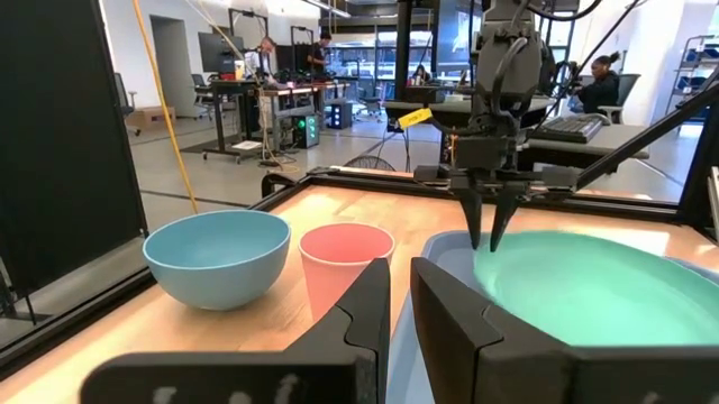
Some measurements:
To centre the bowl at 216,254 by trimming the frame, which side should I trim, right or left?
right
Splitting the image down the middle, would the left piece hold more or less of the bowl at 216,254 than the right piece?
more
